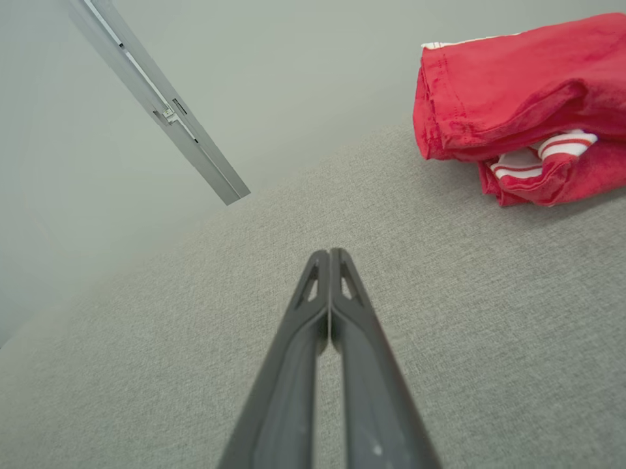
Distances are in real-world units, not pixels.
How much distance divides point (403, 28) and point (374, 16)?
0.206 feet

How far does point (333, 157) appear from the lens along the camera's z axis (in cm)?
41.7

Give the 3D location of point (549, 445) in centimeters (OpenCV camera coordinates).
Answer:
(9.9, 8.8, 12.9)

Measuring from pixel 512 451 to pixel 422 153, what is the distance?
0.186m

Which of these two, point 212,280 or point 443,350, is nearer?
point 443,350

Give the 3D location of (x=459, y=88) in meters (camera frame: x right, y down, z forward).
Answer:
(0.107, -0.106, 0.231)

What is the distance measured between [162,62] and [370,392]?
2.418 ft

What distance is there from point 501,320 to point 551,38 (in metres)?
0.209

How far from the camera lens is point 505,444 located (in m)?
0.136

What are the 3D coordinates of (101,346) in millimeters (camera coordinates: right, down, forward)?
(-222, 118, 339)

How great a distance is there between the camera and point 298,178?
41.9 cm

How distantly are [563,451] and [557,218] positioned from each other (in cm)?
12.8

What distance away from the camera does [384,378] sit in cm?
6.1

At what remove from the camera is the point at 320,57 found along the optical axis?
63.7cm

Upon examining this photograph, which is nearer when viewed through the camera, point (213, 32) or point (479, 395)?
point (479, 395)

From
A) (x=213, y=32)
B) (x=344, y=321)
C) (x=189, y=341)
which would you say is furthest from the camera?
(x=213, y=32)

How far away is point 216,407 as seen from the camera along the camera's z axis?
0.214 metres

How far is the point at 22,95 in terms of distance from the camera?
0.634 meters

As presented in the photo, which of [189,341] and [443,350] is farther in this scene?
[189,341]

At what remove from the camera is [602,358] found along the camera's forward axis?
5.45 inches

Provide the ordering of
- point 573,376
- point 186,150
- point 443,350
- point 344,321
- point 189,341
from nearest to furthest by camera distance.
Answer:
point 344,321, point 573,376, point 443,350, point 189,341, point 186,150

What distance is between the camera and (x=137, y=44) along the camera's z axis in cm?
60.4

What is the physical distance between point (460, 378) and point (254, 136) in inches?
26.12
